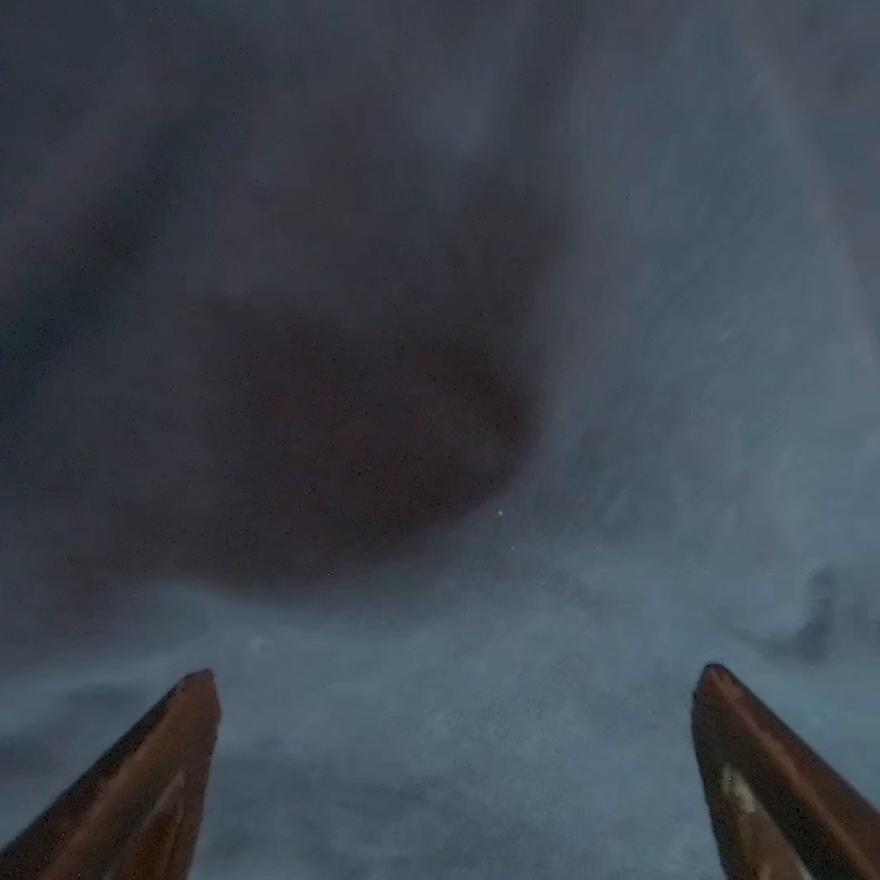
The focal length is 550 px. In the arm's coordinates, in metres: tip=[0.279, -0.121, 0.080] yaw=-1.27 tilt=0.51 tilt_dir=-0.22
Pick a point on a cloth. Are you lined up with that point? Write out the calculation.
Cloth: pixel (453, 315)
Going straight down, the gripper lands at: (384, 559)
Error right in the picture ≈ 0.020 m
Error up in the picture ≈ 0.068 m
Picture right, in the arm's axes = (cos(yaw), sin(yaw)) = (cos(-1.27), sin(-1.27)) = (0.296, -0.955)
Picture up, in the arm's axes = (-sin(yaw), cos(yaw)) = (0.955, 0.296)
Move = error right × picture right + error up × picture up = 0.020 × (0.296, -0.955) + 0.068 × (0.955, 0.296) = (0.071, 0.001) m
New position = tip + move = (0.279, -0.121) + (0.071, 0.001) = (0.350, -0.120) m
Distance to move = √(0.071² + 0.001²) = 0.071 m
Lined up (within 0.02 m)? 0.071 ≥ 0.02, so no
